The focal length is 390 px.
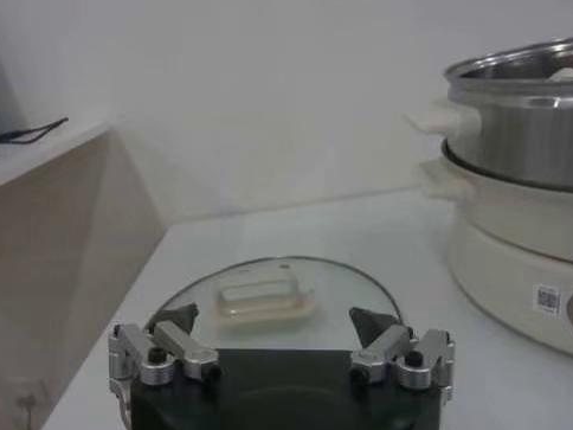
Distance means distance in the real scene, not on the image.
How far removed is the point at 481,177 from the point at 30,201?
770 millimetres

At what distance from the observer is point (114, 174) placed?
0.70 meters

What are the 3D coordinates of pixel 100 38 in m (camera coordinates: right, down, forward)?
(-0.302, -0.285, 0.608)

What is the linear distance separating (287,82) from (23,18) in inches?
17.45

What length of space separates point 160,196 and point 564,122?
609 mm

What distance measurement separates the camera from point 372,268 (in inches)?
19.23

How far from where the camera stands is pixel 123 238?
29.42 inches

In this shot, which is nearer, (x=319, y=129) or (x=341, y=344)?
(x=341, y=344)

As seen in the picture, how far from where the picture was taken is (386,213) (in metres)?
0.61

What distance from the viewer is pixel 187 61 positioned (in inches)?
24.25

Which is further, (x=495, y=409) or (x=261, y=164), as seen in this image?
(x=261, y=164)

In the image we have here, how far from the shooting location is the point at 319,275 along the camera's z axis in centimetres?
48.5

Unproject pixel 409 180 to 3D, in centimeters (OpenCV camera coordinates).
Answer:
(20.7, -5.8, 67.8)

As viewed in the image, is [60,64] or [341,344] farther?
[60,64]

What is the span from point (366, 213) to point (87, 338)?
0.69 meters

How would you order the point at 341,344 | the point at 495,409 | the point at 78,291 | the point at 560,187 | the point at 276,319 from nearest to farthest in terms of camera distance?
the point at 560,187 < the point at 495,409 < the point at 341,344 < the point at 276,319 < the point at 78,291

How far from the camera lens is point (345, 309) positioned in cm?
42.1

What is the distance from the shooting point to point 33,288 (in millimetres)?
807

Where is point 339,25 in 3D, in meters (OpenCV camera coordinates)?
(0.078, -0.282, 0.587)

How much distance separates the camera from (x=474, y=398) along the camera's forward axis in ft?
1.01

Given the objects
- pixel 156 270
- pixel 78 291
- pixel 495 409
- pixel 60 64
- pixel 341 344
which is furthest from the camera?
pixel 78 291

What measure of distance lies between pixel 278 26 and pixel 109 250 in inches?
20.63

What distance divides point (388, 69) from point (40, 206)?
681 mm
